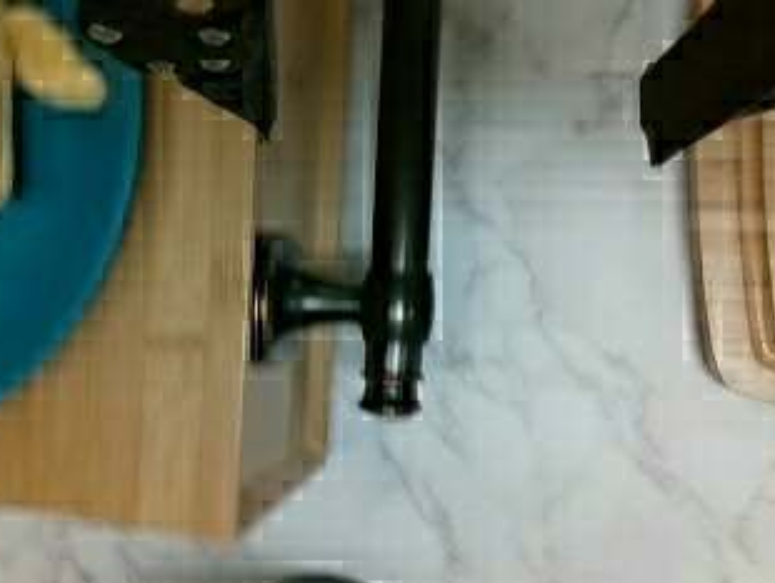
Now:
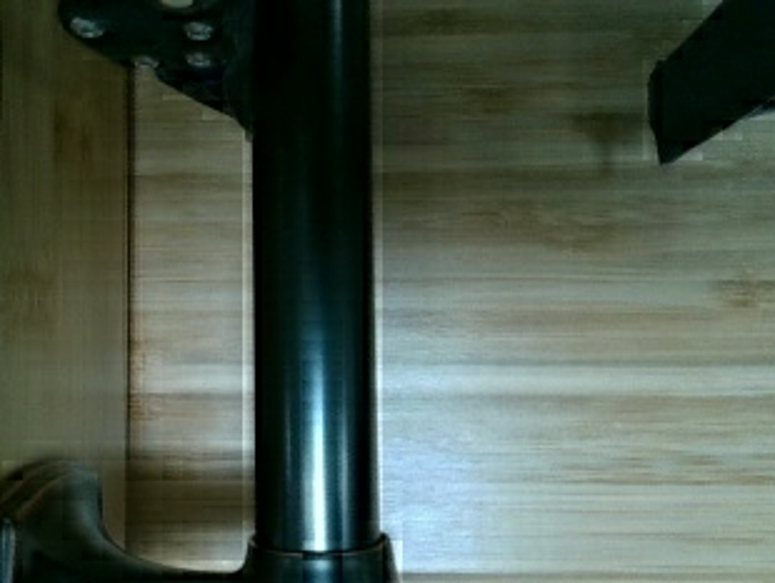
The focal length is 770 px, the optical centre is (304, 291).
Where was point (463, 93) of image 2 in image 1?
out of view
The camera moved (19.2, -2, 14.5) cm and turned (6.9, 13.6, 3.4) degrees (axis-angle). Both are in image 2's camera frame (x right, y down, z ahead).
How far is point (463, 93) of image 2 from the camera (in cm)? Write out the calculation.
Match in image 1: out of view, so can't triangulate
Depth ≈ 20.4 cm
